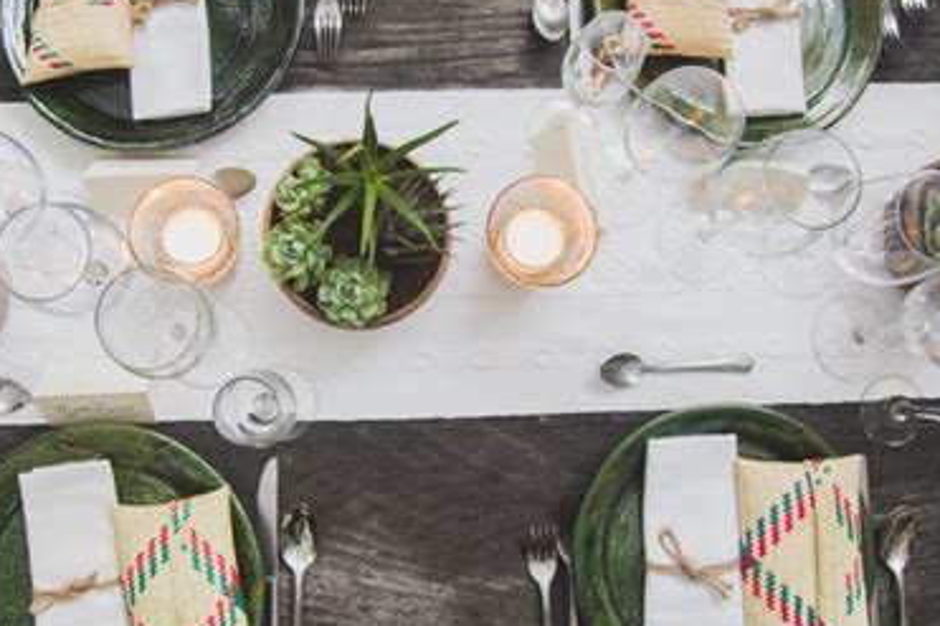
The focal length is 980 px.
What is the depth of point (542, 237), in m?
0.94
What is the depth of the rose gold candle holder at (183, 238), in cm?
94.3
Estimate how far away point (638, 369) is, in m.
0.96
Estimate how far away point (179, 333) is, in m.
0.89
